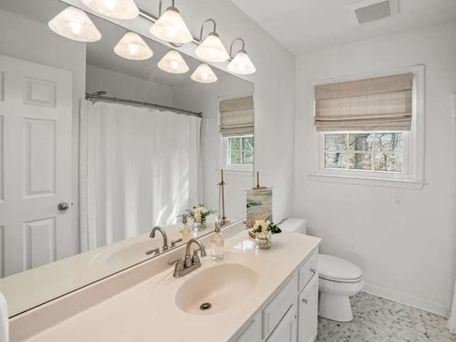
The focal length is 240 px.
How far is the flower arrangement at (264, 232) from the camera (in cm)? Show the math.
Opposite edges: (276, 224), (257, 248)
Real size ≈ 18.5 cm
Apparent size = √((276 - 257)² + (248 - 224)²) = 31 px
Depth = focal length × real size / apparent size = 240 × 18.5 / 31 = 143.2 cm
